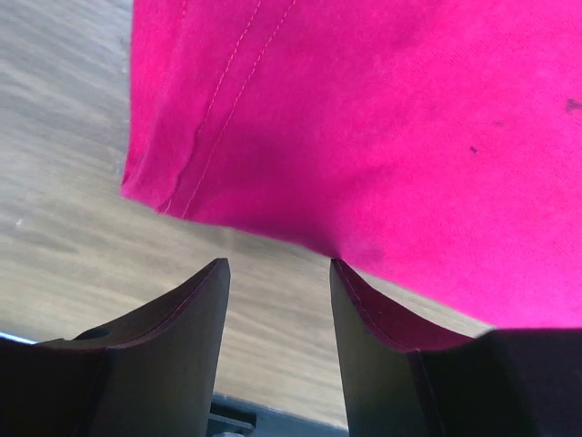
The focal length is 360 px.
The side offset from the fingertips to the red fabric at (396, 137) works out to 41 millimeters right.
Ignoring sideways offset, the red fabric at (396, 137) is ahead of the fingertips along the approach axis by 18 millimeters.
